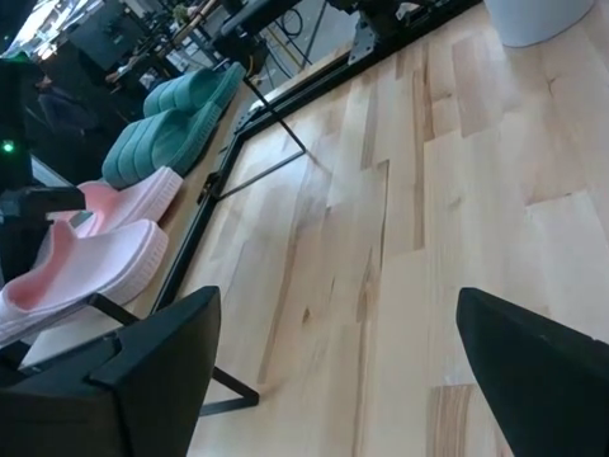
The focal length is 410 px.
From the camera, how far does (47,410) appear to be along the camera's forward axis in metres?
0.045

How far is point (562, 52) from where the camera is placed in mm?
425

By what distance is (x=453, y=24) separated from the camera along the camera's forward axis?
0.613 m

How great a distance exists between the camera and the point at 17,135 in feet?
1.208

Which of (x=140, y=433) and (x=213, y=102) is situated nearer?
(x=140, y=433)

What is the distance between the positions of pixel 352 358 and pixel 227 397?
0.148m

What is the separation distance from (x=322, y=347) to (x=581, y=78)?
0.350m

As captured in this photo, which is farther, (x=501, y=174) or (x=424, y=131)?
(x=424, y=131)

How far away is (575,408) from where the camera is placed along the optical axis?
0.067 m

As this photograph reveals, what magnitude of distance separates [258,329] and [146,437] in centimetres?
39.2

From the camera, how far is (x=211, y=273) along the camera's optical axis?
60.1 cm

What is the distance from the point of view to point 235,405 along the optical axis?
0.399m

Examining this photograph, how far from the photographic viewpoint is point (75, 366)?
6.4cm

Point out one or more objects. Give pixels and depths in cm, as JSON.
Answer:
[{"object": "pink slides", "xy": [71, 274], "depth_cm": 34.1}]

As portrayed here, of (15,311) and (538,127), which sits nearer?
(15,311)

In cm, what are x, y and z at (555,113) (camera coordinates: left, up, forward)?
(-23.2, 10.6, 37.8)

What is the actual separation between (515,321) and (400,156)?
0.425m

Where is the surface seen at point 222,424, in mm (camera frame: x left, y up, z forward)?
(79, -189, 392)
